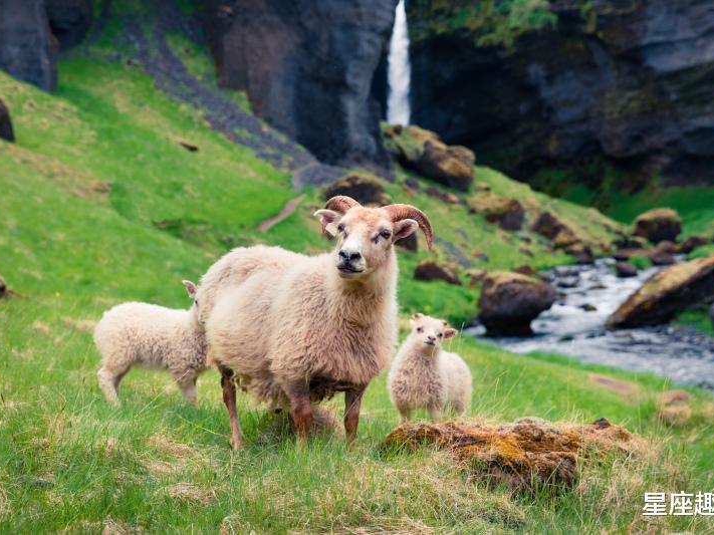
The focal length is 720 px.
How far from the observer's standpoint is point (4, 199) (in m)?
27.0

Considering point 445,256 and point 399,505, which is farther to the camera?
point 445,256

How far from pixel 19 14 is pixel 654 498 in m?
47.4

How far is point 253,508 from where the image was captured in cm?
515

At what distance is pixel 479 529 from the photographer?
5268 mm

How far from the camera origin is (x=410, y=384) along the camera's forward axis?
1096cm

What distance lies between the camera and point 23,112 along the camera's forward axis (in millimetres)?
39257

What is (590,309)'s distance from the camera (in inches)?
1488

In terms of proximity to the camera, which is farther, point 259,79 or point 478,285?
point 259,79

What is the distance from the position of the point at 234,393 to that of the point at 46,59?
145ft

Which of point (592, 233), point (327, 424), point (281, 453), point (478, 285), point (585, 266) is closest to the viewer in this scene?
point (281, 453)

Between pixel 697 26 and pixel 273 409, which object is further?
pixel 697 26

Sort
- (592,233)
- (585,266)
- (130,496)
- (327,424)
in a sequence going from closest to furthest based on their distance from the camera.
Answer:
(130,496) → (327,424) → (585,266) → (592,233)

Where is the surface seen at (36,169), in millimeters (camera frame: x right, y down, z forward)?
(-14690, -4514, 33125)

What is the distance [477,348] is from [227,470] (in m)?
19.1

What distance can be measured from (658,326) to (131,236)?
2423cm

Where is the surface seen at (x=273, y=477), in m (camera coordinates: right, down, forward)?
(-0.66, 1.65, 5.69)

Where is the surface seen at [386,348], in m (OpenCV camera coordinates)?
(0.31, 0.86, 7.63)

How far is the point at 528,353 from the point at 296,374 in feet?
73.0

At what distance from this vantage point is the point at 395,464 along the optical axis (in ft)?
20.2

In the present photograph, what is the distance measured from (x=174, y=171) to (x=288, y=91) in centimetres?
1961

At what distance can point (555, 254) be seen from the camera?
186 feet

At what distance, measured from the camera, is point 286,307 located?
24.9ft
